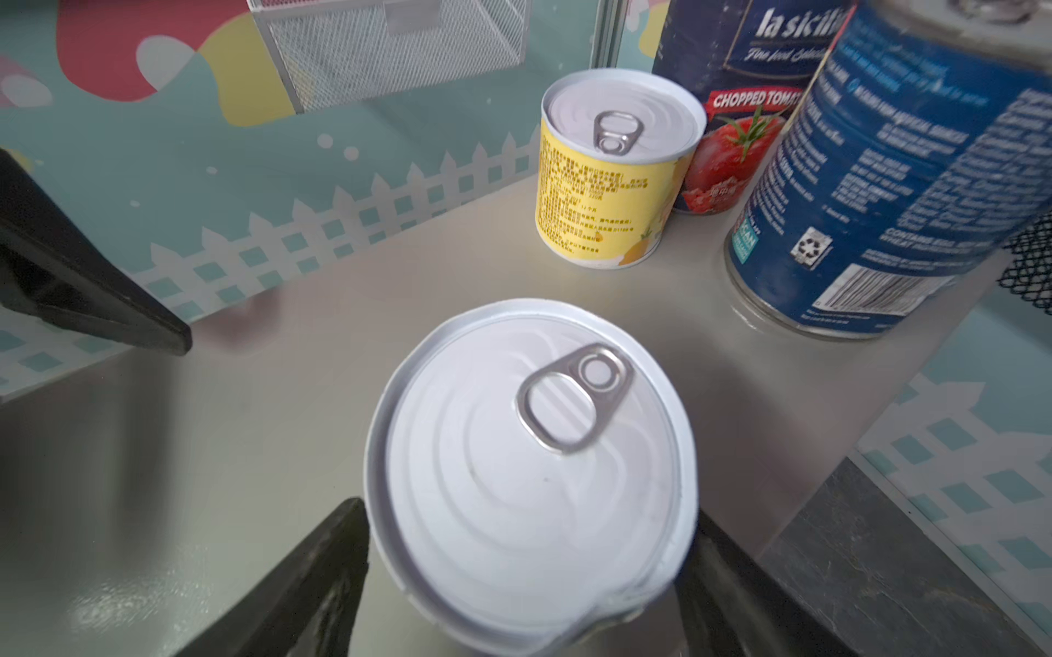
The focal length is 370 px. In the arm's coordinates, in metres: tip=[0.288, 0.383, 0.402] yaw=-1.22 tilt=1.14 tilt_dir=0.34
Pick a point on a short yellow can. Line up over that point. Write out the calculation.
Short yellow can: at (622, 124)
Spot straight below the gripper: (513, 524)
Error right in the image ~ 0.050 m
Error up in the image ~ 0.147 m
Image right, in the arm's axes = (cos(yaw), sin(yaw)) = (cos(-1.22), sin(-1.22)) = (0.344, -0.939)
Image up, in the arm's axes = (-sin(yaw), cos(yaw)) = (0.939, 0.344)
Move = error right * image right + error up * image up = 0.050 * (0.344, -0.939) + 0.147 * (0.939, 0.344) = (0.155, 0.004) m
Target = tip + move = (0.288, 0.383) + (0.155, 0.004) = (0.443, 0.387) m
Length of the move = sqrt(0.155**2 + 0.004**2) = 0.155 m
Lined up already (within 0.02 m)? 0.155 >= 0.02, so no
